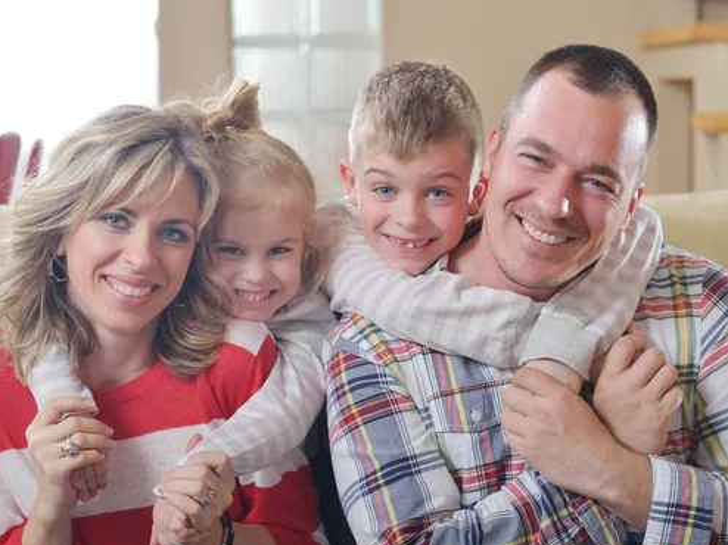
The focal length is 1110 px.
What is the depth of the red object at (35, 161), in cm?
161.6
